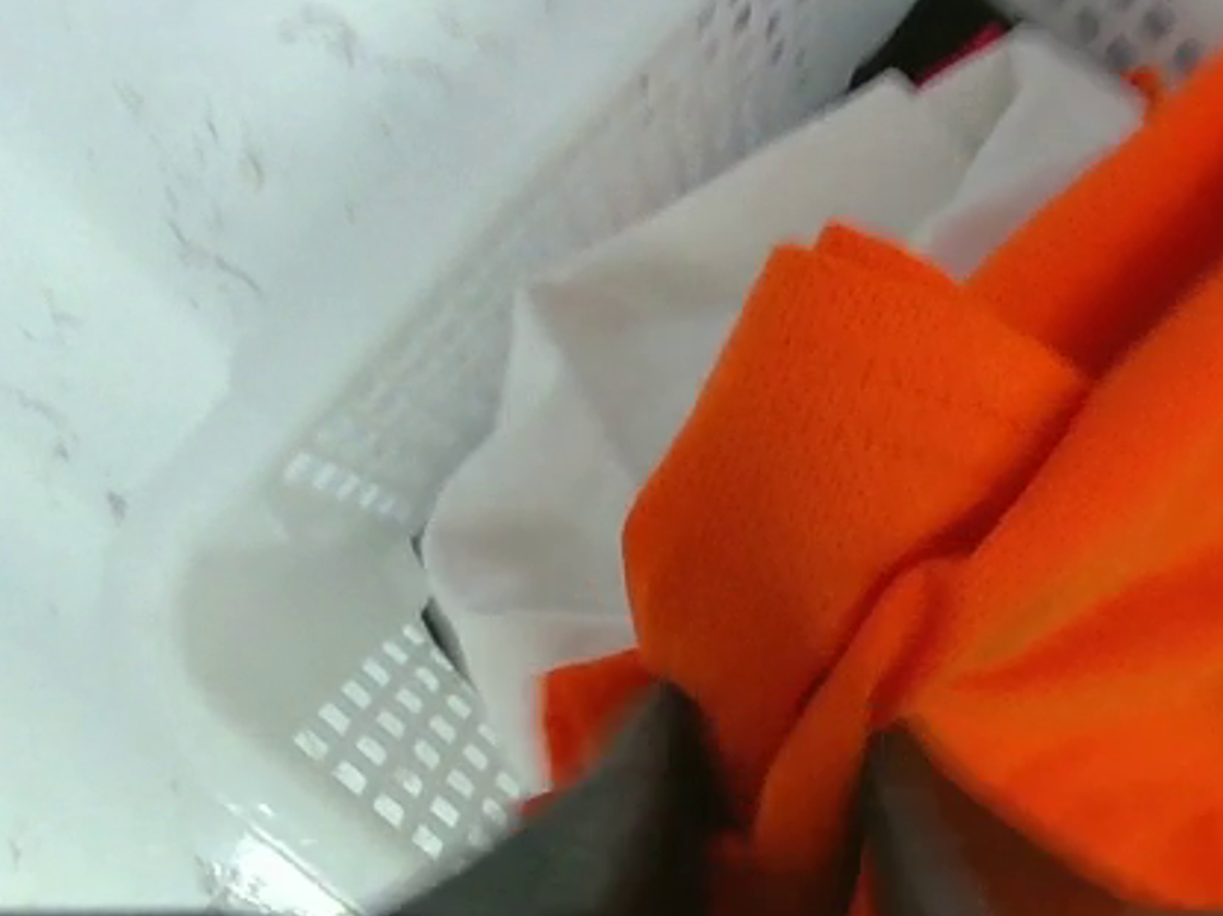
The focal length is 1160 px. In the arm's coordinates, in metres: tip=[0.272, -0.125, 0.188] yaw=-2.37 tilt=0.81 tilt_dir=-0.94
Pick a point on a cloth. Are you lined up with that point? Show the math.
Cloth: at (1147, 513)
Spot straight below the gripper: (769, 708)
Offset right in the picture ≈ 0.043 m
Offset up in the picture ≈ 0.025 m
Picture right, in the arm's axes = (cos(yaw), sin(yaw)) = (cos(-2.37), sin(-2.37)) = (-0.717, -0.697)
Picture up, in the arm's axes = (-sin(yaw), cos(yaw)) = (0.697, -0.717)
Move = offset right × picture right + offset up × picture up = 0.043 × (-0.717, -0.697) + 0.025 × (0.697, -0.717) = (-0.013, -0.048) m
New position = tip + move = (0.272, -0.125) + (-0.013, -0.048) = (0.259, -0.173) m
Length of the move = √((-0.013)² + (-0.048)²) = 0.050 m
Lined up (within 0.02 m)? 0.050 ≥ 0.02, so no
